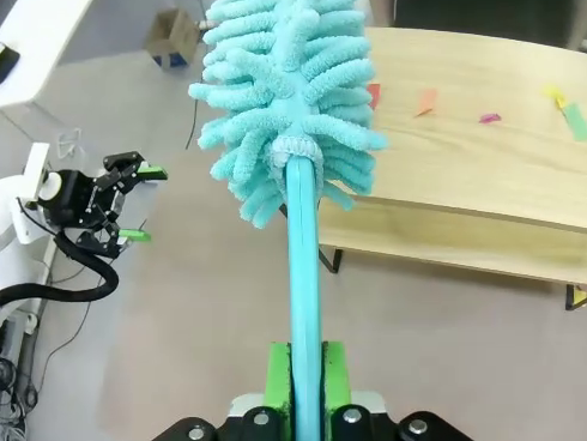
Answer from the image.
* **the top board seen at 525,165 observed depth (meters):** 0.33
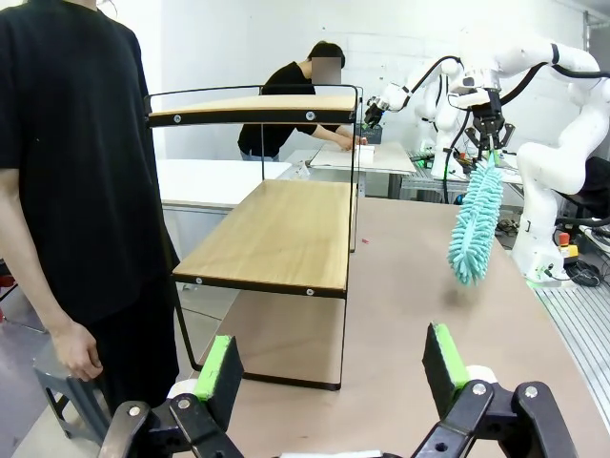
* **the spot at 309,394 observed depth (meters):** 0.42
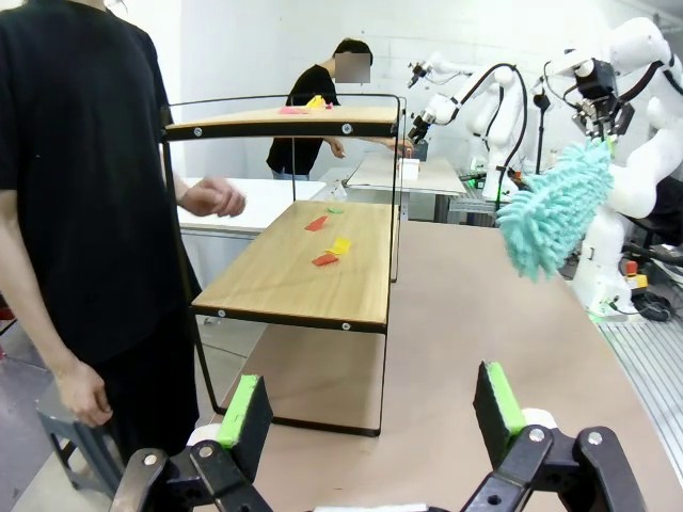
* **the spot at 99,293 observed depth (meters):** 0.50
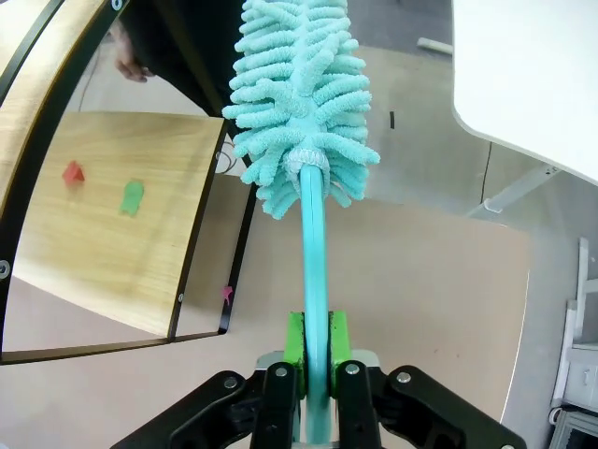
* **the fluffy teal duster seen at 301,104 observed depth (meters):** 0.13
